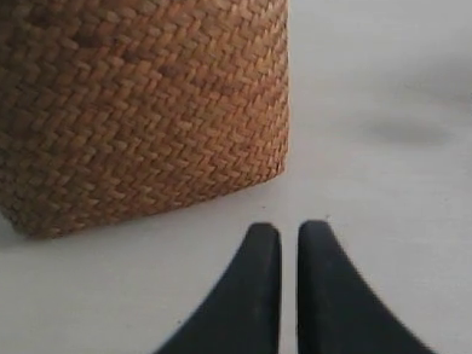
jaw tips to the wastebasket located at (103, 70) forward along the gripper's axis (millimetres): 155
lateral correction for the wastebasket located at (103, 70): left
